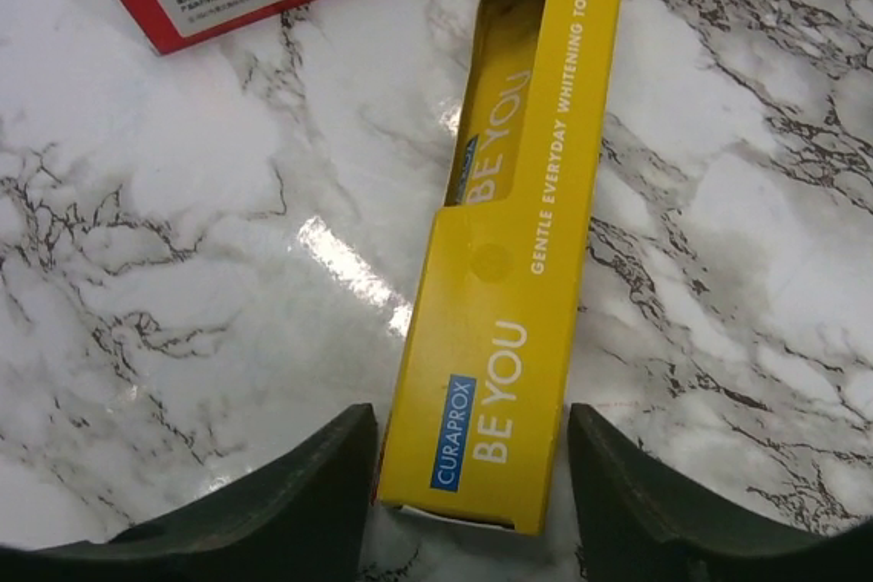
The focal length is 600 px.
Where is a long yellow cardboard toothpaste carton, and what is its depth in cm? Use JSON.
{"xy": [475, 421], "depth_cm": 11.8}
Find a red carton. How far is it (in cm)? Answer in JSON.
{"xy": [181, 8], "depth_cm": 16.4}
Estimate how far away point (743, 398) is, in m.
0.159
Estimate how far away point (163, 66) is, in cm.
17.6
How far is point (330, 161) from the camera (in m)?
0.170
